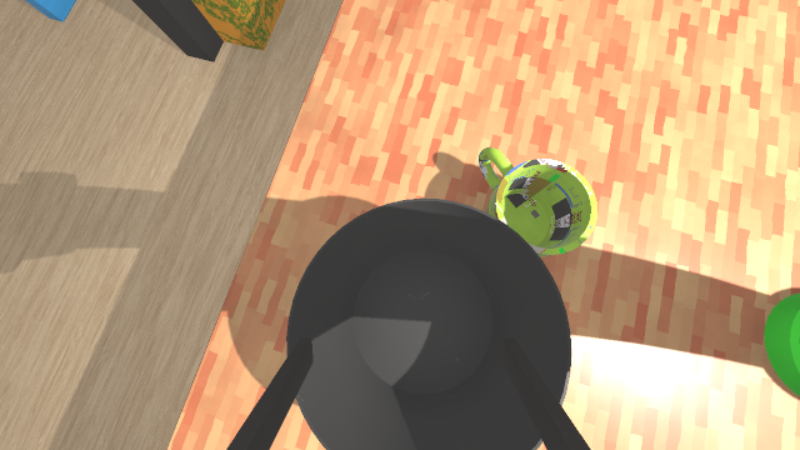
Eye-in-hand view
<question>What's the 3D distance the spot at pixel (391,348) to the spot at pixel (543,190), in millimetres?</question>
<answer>approx. 187 mm</answer>
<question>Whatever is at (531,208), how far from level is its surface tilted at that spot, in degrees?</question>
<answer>approx. 1°</answer>
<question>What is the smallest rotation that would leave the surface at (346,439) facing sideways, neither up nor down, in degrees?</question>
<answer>approx. 12°</answer>
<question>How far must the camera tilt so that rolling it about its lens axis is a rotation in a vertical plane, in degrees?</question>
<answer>approx. 79°</answer>
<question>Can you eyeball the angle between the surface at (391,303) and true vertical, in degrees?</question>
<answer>approx. 90°</answer>
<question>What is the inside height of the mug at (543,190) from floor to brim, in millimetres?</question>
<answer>approx. 56 mm</answer>
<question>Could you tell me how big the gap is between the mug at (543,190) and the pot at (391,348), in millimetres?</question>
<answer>approx. 9 mm</answer>
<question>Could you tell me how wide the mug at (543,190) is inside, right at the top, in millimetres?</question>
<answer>approx. 62 mm</answer>
